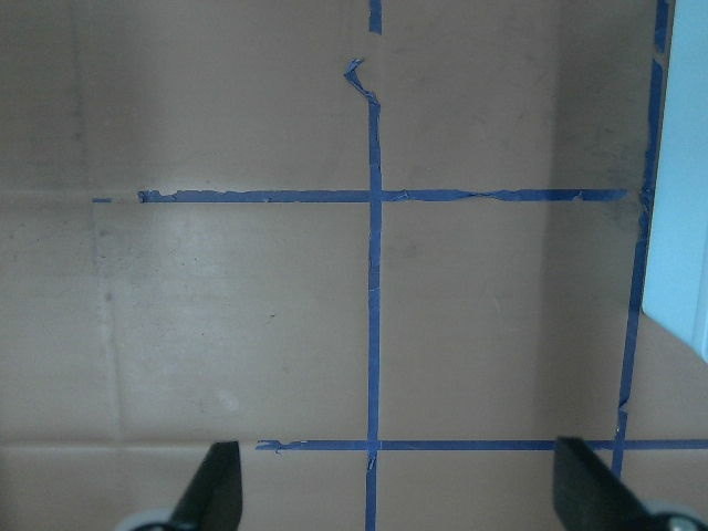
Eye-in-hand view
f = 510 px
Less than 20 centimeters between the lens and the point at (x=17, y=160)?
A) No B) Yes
A)
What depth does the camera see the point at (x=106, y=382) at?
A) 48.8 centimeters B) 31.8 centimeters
A)
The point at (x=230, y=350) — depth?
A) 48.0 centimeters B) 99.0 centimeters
A)
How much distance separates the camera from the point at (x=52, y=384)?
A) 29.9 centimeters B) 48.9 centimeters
B)
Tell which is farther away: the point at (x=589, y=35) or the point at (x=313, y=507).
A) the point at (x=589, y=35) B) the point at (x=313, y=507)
B)
